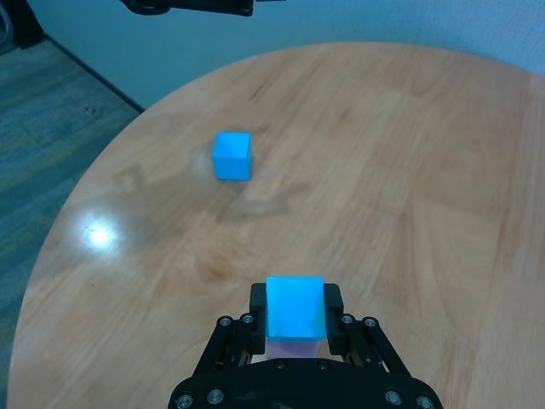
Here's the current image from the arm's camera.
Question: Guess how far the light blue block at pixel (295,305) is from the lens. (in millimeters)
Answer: 159mm

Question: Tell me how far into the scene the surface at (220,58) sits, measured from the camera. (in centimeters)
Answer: 81.8cm

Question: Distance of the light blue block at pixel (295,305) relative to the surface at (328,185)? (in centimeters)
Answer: 16.4cm

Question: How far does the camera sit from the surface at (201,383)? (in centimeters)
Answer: 9.8cm

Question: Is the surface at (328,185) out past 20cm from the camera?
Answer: yes

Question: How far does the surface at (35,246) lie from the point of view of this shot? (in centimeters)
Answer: 108.9cm

